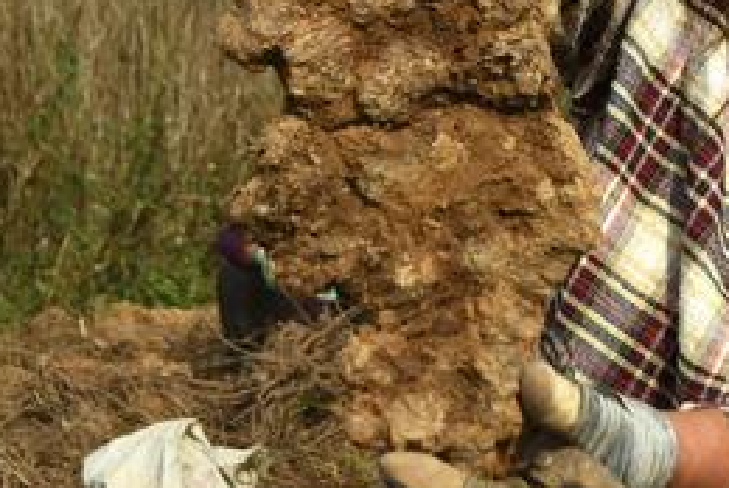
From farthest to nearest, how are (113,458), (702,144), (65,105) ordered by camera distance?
(65,105)
(113,458)
(702,144)

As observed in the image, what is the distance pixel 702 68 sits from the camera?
4.57 feet

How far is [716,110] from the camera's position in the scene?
4.51ft

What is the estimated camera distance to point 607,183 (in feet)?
4.69

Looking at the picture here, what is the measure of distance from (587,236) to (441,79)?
191mm

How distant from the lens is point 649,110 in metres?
1.42

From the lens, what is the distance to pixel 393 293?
1.40m

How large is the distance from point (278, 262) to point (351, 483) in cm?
300

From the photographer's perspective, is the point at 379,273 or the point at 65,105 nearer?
the point at 379,273

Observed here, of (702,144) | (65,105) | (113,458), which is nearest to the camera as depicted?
(702,144)

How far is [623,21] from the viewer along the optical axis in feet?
4.86

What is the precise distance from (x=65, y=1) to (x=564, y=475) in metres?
6.64

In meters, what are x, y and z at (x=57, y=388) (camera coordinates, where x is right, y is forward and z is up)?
(-0.86, 4.80, -0.40)

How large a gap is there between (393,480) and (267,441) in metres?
3.39

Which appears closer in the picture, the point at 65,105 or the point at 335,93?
the point at 335,93

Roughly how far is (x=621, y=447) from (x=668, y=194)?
347 millimetres

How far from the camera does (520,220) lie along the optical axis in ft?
4.50

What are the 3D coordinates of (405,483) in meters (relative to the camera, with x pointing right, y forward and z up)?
(0.03, 1.23, -0.17)

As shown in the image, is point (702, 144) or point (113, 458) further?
point (113, 458)

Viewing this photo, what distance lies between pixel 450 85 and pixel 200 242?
5560mm

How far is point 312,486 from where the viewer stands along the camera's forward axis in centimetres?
435

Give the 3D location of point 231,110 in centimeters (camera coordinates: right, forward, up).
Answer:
(-55, 698, 55)

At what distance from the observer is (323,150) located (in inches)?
55.4
